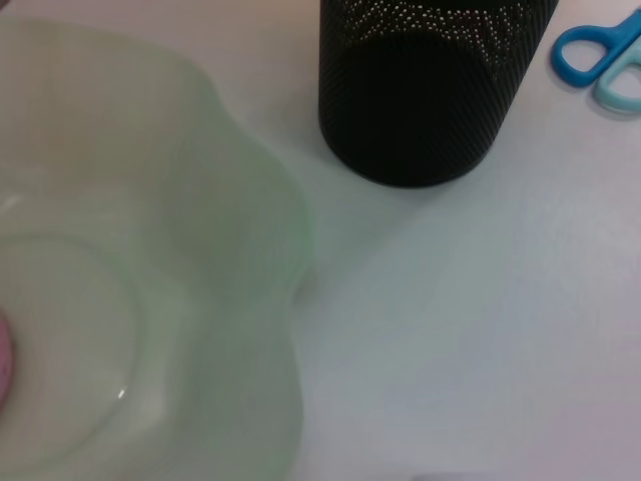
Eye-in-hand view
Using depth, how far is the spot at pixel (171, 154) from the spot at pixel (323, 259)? Best guess: 72 millimetres.
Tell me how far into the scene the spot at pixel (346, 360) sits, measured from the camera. Around 228 millimetres.
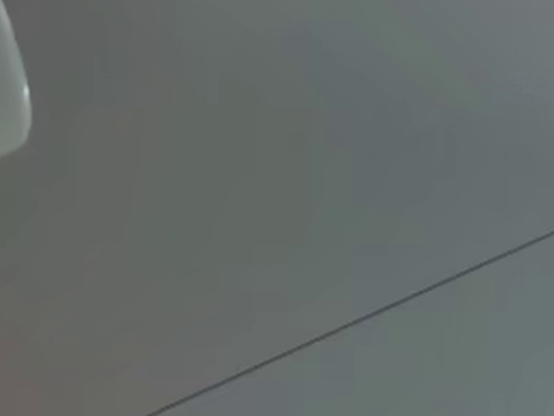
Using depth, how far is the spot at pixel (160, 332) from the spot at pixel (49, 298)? Best guess: 62 millimetres.
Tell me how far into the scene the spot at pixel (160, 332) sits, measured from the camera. Around 566 millimetres.
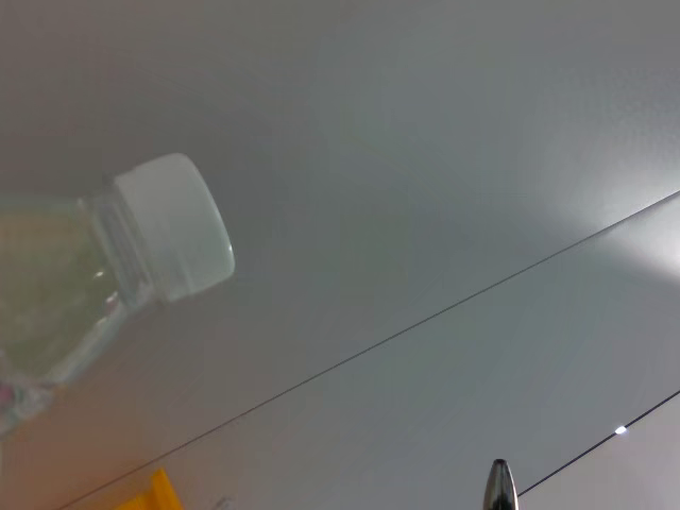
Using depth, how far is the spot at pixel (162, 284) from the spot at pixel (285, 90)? Best guess: 319 millimetres.
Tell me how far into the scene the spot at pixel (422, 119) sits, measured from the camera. Around 510 millimetres.
